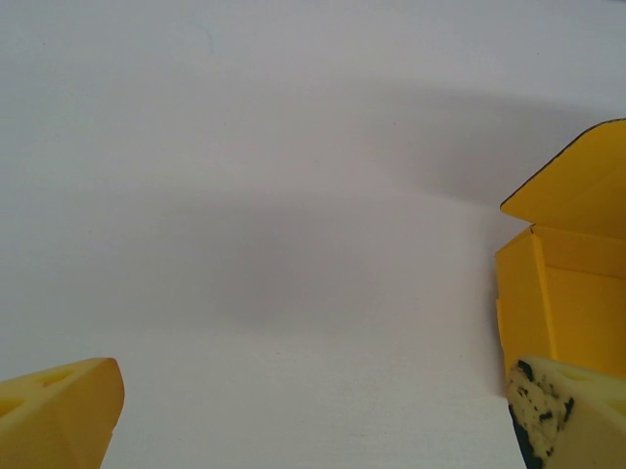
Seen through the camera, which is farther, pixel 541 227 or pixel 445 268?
pixel 445 268

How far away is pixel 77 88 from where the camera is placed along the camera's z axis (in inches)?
12.50

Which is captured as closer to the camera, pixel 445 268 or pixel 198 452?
pixel 198 452

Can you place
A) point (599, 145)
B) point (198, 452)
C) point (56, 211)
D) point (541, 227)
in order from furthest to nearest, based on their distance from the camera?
1. point (56, 211)
2. point (541, 227)
3. point (198, 452)
4. point (599, 145)

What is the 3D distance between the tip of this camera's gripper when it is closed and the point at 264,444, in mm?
156

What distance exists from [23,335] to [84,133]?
0.156m

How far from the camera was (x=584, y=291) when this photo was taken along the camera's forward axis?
0.277 m

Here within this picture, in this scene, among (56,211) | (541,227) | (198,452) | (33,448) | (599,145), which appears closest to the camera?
(33,448)

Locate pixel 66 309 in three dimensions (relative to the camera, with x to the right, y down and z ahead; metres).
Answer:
(-0.155, 0.047, 0.242)

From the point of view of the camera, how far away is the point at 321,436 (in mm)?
224

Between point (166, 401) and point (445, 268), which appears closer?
point (166, 401)

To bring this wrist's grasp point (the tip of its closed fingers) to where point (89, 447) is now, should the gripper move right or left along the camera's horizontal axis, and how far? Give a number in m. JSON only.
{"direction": "left", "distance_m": 0.049}

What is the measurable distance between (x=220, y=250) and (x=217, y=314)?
0.147ft

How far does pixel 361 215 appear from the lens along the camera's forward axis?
0.290 m

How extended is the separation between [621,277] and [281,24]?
36.4 cm

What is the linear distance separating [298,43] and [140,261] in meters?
0.250

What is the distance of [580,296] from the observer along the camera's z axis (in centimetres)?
27.5

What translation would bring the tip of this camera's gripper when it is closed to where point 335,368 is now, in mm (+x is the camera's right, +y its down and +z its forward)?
(14, 50, 148)

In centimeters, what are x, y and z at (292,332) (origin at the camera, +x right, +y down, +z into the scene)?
(-1.1, 6.4, 24.9)

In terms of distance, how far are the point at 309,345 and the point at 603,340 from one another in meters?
0.204

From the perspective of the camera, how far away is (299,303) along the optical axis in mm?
257

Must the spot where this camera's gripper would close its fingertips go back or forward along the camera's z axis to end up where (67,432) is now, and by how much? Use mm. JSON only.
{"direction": "back", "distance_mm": 18}

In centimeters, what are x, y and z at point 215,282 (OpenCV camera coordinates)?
(-6.3, 3.2, 25.8)

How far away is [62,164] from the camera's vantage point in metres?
0.285

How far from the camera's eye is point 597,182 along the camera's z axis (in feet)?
0.689

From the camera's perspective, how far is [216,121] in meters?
0.316

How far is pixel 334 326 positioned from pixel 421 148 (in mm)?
171
